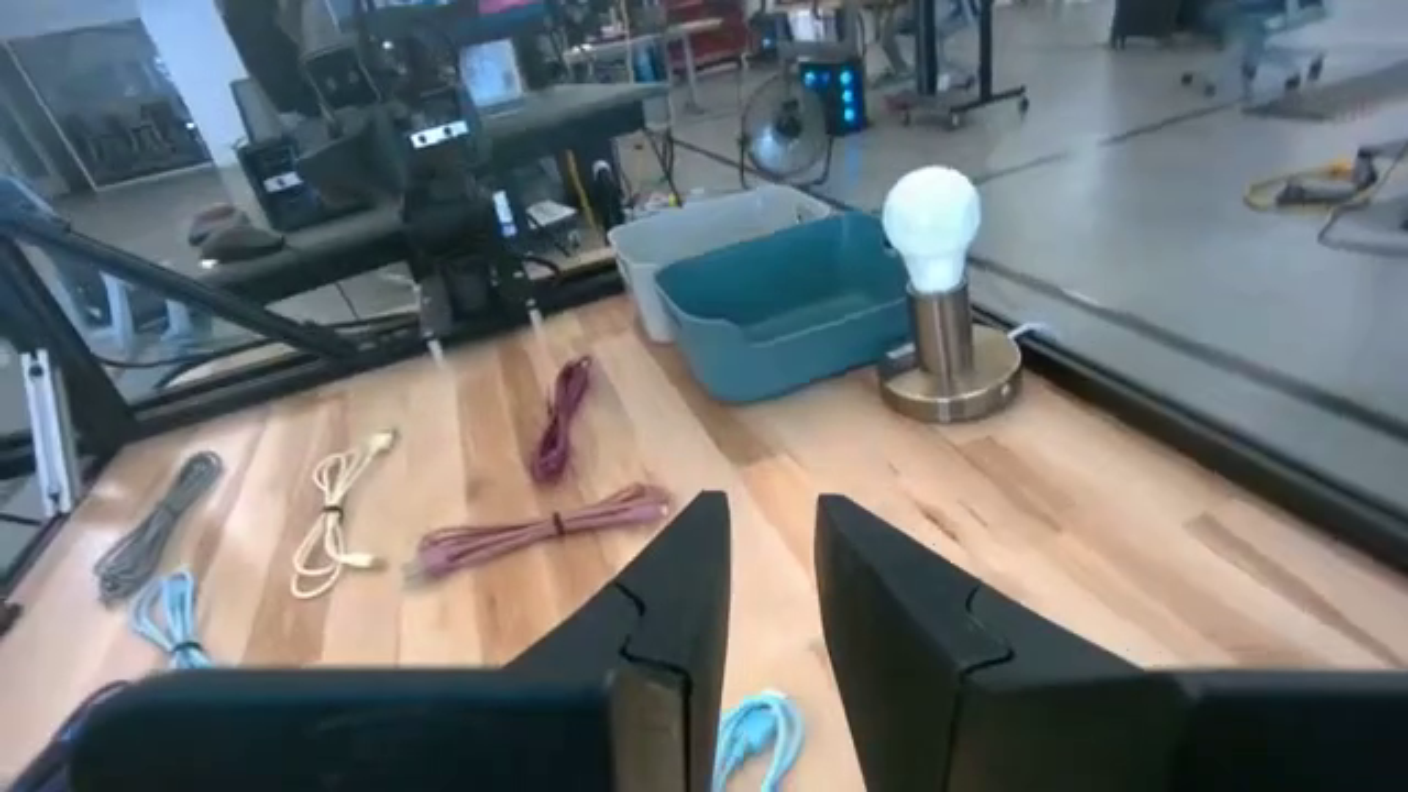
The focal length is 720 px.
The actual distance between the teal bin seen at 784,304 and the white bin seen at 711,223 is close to 152 mm.
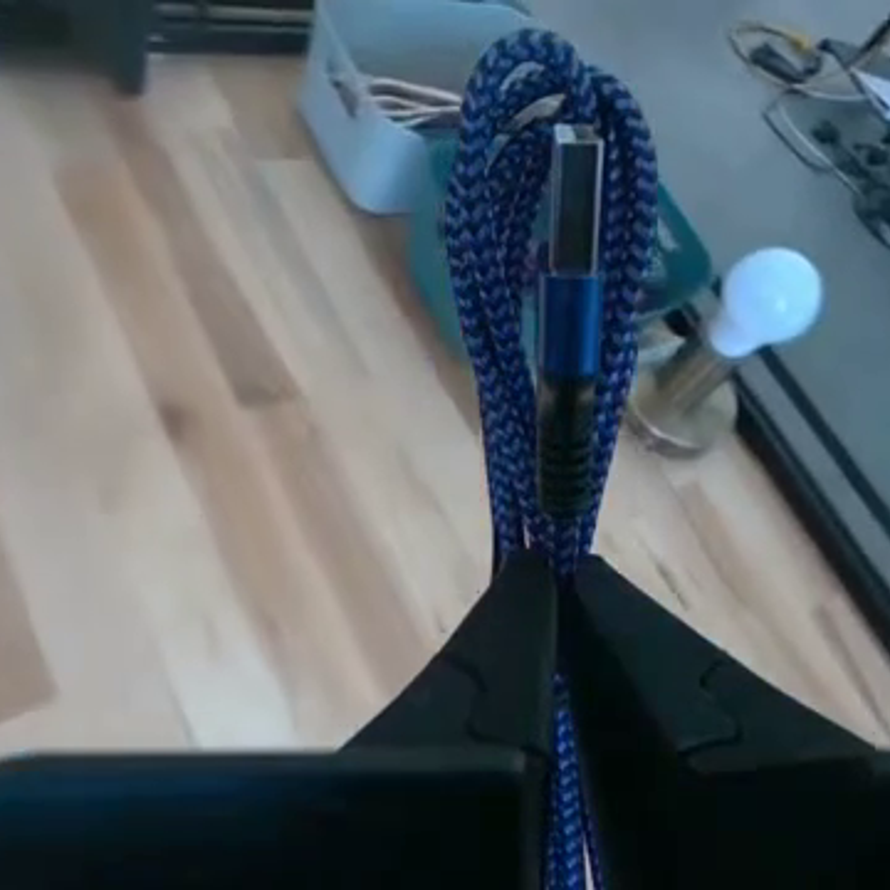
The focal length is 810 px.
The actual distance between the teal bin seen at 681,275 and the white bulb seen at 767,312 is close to 80 mm.
